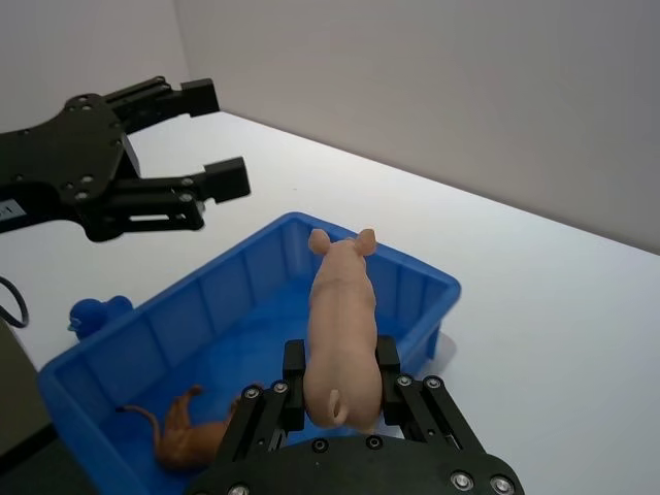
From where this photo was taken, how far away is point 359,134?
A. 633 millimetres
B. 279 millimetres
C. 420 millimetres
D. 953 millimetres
A. 633 millimetres
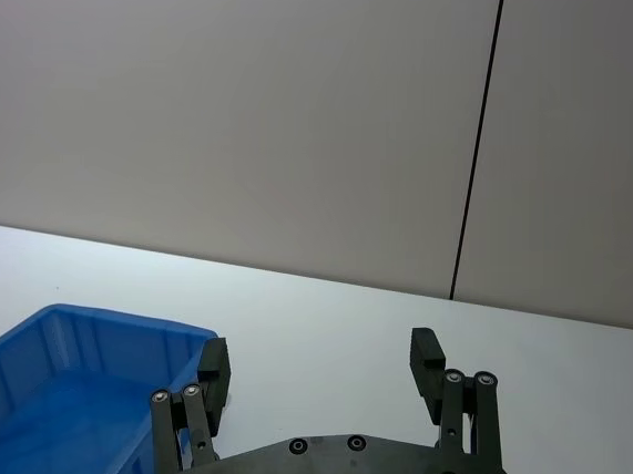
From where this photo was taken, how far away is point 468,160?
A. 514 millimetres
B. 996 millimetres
A. 514 millimetres
